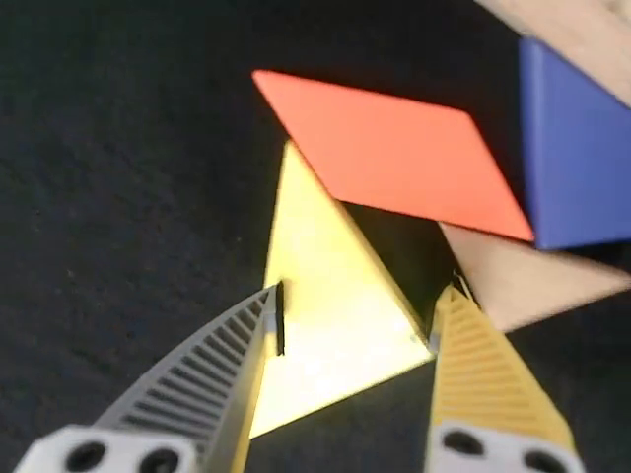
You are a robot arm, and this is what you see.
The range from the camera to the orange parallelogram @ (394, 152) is 4.0 inches.
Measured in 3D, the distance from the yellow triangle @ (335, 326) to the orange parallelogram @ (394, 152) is 1.9 inches.
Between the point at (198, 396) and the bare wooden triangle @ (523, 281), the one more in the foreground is the point at (198, 396).
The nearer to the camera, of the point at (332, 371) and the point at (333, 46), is the point at (333, 46).
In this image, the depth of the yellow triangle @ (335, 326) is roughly 4.7 inches.
